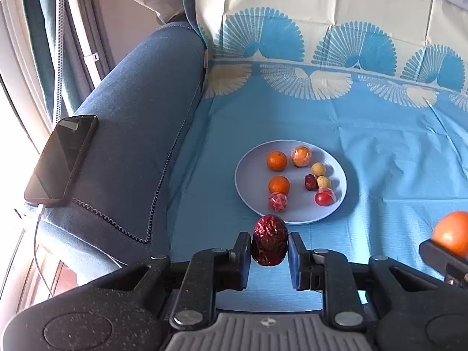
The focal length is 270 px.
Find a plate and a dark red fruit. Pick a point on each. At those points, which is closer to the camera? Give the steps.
Plate: pixel (253, 176), depth ≈ 47.1 cm
Dark red fruit: pixel (271, 234), depth ≈ 14.0 cm
Comparison: 14.0 < 47.1
Closer to the camera: dark red fruit
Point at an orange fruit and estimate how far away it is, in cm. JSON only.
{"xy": [456, 232], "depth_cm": 13.6}
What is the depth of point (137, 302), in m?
0.062
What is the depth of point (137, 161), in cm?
36.2
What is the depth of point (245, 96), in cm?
66.3
